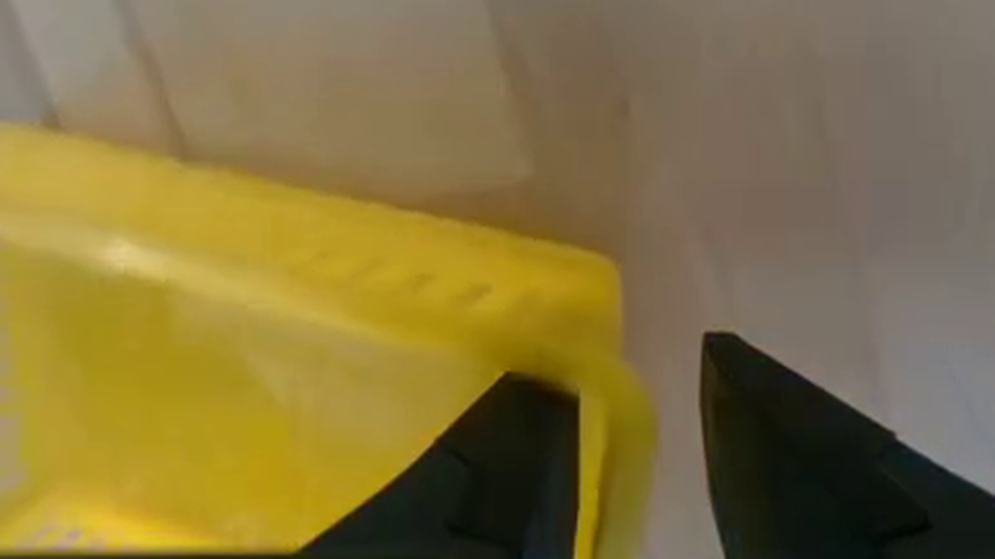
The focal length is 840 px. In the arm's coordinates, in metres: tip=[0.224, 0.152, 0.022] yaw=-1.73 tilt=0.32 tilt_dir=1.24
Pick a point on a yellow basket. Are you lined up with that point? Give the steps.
Yellow basket: pixel (117, 349)
Going straight down, the gripper lands at: (697, 288)
Offset right in the image ≈ -0.107 m
Offset up in the image ≈ -0.019 m
Image right, in the arm's axes = (cos(yaw), sin(yaw)) = (cos(-1.73), sin(-1.73)) = (-0.159, -0.987)
Image up, in the arm's axes = (-sin(yaw), cos(yaw)) = (0.987, -0.159)
Move = offset right × image right + offset up × image up = -0.107 × (-0.159, -0.987) + (-0.019) × (0.987, -0.159) = (-0.002, 0.109) m
New position = tip + move = (0.224, 0.152) + (-0.002, 0.109) = (0.222, 0.261) m
Length of the move = √((-0.002)² + 0.109²) = 0.109 m
Lined up (within 0.02 m)? 0.109 ≥ 0.02, so no
